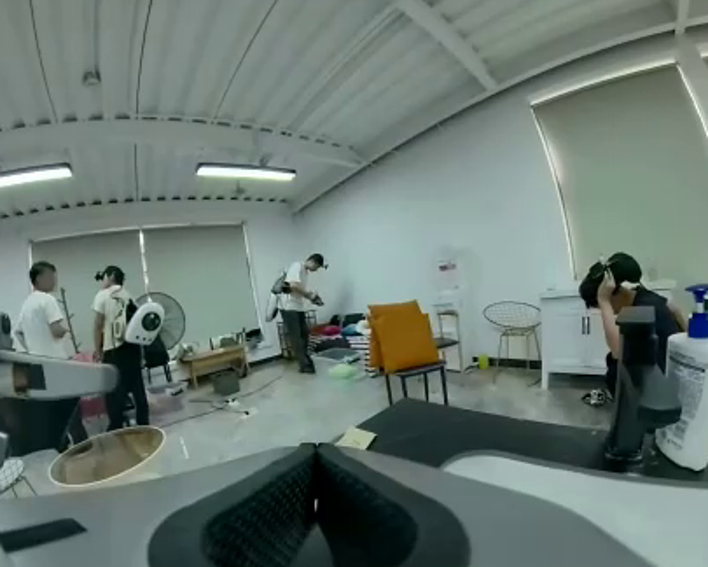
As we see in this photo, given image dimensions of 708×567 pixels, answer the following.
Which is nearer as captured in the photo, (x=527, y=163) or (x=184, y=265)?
(x=527, y=163)

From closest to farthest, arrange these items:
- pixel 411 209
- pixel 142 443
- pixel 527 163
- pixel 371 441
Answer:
pixel 371 441, pixel 142 443, pixel 527 163, pixel 411 209

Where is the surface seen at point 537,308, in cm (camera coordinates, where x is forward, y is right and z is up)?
(238.6, 181.2, -21.1)

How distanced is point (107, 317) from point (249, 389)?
186.4 cm

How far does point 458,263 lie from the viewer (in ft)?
9.393

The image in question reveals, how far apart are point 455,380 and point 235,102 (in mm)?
3406

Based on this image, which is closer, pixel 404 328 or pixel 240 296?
pixel 404 328

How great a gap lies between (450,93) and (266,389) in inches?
158.48

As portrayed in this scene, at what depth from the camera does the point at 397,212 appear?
351.5 centimetres

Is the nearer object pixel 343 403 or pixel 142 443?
pixel 142 443

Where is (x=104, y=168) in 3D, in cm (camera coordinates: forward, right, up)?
(220.9, -285.6, 145.8)

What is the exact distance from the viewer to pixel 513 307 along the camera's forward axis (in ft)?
8.401

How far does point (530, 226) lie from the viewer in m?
2.422

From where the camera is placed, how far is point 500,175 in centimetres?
257.8

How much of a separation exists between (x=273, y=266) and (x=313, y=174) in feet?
5.864

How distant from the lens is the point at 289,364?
3.995 meters

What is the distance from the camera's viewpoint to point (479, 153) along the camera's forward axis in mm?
2698

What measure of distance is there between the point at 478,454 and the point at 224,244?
15.251 feet

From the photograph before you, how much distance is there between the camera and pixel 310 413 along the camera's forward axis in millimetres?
2213

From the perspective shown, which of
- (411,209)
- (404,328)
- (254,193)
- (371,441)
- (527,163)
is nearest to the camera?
(371,441)

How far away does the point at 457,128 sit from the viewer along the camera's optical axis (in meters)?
2.831

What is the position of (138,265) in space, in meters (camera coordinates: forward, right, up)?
(3.277, -3.258, 0.361)

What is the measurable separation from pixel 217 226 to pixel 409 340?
12.517ft
